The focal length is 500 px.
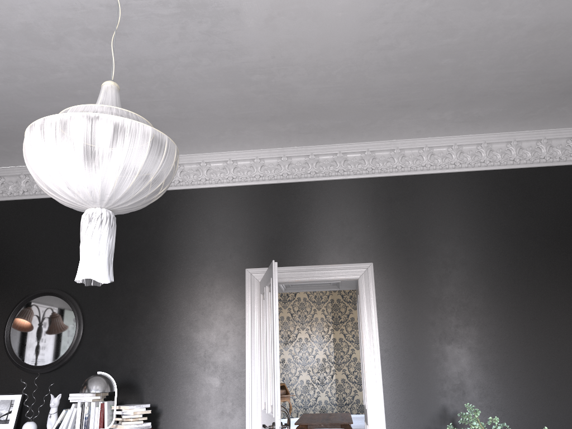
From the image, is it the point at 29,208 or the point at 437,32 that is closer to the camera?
the point at 437,32

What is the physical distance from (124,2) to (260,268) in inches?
117

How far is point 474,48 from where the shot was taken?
4.05 m

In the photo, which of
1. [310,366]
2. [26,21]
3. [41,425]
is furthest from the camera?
[310,366]

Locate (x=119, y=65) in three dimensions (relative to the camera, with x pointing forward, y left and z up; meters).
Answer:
(4.13, 1.39, 1.33)

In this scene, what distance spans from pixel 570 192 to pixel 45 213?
599 cm

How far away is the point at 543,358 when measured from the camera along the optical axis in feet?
16.1

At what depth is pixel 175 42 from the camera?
387cm

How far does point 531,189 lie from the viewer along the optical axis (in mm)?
5410

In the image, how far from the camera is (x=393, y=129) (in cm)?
537

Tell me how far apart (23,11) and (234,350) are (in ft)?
11.8

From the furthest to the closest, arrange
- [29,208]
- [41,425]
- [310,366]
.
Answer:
[310,366]
[29,208]
[41,425]

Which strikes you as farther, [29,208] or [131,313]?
[29,208]

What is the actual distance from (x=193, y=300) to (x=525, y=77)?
13.0ft

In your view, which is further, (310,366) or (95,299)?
(310,366)

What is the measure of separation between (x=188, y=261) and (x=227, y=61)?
93.6 inches

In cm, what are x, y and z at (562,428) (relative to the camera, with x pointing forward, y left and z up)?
(471, -263, -194)

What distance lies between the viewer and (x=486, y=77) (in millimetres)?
4458

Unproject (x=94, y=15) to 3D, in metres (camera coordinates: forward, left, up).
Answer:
(3.56, 1.38, 1.50)

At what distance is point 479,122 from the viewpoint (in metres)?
5.26

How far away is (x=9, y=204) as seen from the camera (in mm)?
6025

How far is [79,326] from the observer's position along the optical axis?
214 inches

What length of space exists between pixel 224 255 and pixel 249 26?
2629 mm
